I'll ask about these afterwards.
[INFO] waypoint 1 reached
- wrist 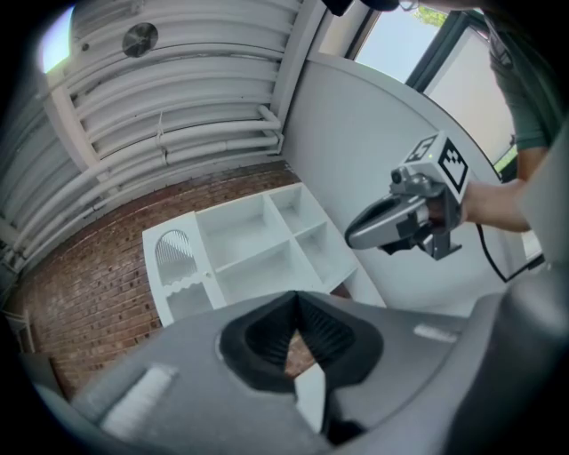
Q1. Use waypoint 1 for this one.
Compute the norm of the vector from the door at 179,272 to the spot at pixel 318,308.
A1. 26.3 inches

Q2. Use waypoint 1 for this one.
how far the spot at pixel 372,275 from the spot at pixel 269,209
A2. 40.1 inches

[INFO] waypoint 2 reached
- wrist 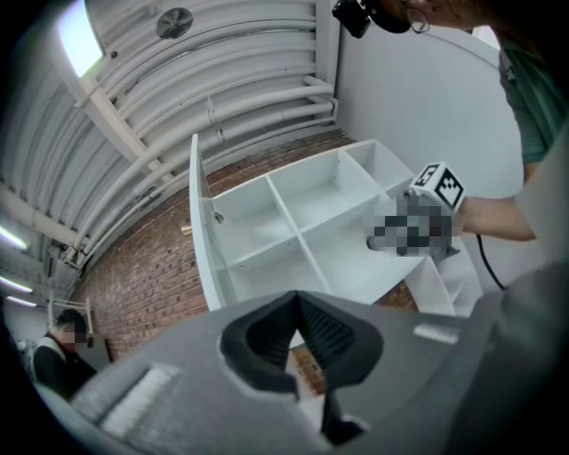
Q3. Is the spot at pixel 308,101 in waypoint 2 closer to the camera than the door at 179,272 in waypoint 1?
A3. no

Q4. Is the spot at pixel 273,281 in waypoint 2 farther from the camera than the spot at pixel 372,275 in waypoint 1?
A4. no

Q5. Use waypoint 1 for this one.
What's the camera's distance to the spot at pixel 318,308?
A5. 3.2 inches

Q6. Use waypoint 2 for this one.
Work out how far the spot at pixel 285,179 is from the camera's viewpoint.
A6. 26.5 inches

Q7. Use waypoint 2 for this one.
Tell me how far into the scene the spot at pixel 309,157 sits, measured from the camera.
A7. 24.4 inches

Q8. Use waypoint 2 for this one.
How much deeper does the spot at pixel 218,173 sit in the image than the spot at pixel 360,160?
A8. 12.1 inches

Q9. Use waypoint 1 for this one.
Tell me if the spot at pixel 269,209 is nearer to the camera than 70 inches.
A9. yes

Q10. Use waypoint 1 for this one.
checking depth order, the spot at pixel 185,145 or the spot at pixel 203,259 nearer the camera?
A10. the spot at pixel 203,259

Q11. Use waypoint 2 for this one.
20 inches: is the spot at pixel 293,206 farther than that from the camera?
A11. yes

